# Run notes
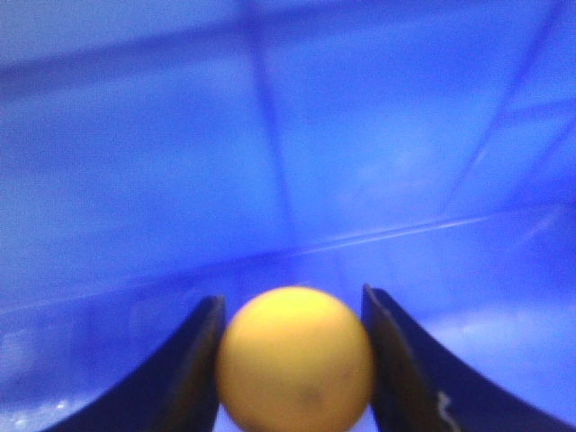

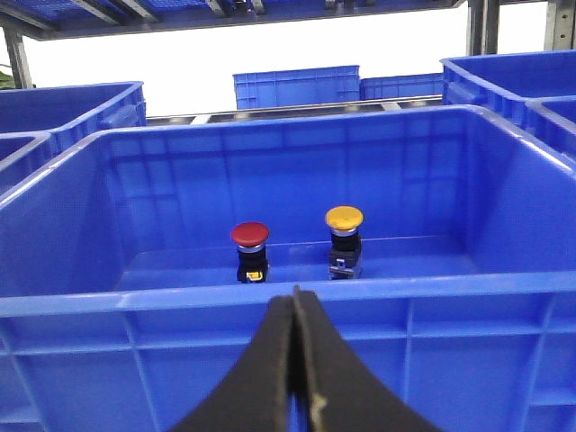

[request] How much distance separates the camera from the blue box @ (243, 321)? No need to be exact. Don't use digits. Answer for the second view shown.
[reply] Twenty-one centimetres.
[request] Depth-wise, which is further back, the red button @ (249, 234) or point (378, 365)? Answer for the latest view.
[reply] The red button @ (249, 234).
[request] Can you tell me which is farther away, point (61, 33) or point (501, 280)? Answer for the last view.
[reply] Point (61, 33).
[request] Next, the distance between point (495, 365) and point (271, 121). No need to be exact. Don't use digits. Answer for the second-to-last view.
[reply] Thirteen centimetres.
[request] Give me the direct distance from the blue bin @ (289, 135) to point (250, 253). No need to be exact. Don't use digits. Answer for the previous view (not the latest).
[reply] Eight centimetres.
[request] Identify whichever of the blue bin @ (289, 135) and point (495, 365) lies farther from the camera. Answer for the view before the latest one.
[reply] Point (495, 365).
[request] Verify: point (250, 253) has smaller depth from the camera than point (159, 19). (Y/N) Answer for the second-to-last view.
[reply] N.
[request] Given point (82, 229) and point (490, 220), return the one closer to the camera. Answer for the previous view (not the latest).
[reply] Point (82, 229).
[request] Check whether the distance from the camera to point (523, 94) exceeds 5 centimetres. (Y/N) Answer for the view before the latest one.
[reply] Y.
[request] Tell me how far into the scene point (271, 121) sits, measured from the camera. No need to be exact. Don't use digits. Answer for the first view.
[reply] Eleven centimetres.
